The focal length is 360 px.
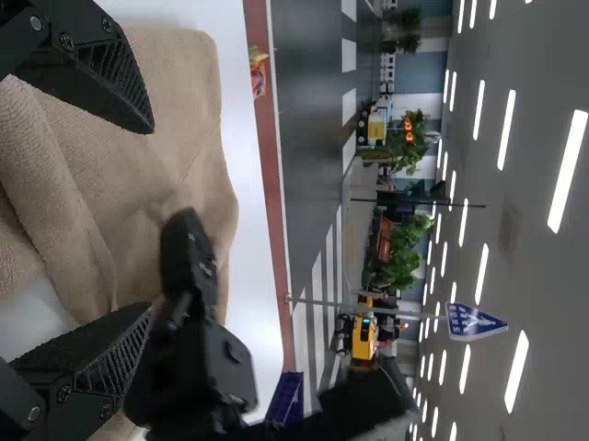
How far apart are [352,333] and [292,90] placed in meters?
5.191

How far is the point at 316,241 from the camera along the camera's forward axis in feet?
15.979

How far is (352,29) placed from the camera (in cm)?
696.3

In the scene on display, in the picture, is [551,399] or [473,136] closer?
[551,399]

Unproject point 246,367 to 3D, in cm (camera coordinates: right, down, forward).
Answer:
(-3.4, 10.9, 26.0)

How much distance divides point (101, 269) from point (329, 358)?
22.766 feet

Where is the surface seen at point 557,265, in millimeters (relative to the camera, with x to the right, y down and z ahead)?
(2798, 513, 3801)

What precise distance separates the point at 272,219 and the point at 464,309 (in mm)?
1956

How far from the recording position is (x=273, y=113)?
3035 millimetres

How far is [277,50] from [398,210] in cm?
1098.2

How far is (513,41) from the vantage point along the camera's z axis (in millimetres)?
5771

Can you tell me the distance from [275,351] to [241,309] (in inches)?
8.93

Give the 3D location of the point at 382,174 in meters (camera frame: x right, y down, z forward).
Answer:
(2.626, -1.275, 10.734)

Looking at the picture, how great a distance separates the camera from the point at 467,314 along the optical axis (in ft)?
10.651

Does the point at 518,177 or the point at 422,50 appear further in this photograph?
the point at 422,50

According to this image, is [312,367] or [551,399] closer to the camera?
[551,399]

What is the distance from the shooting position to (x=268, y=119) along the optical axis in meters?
2.898

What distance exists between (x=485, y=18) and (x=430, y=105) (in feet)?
17.885

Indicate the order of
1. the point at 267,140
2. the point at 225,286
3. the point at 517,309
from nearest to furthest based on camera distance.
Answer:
the point at 225,286 → the point at 267,140 → the point at 517,309

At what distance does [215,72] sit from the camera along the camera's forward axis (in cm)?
40.6

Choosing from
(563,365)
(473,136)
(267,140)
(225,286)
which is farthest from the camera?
(473,136)

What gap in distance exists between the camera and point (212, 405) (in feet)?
0.666

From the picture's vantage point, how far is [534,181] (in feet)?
14.984
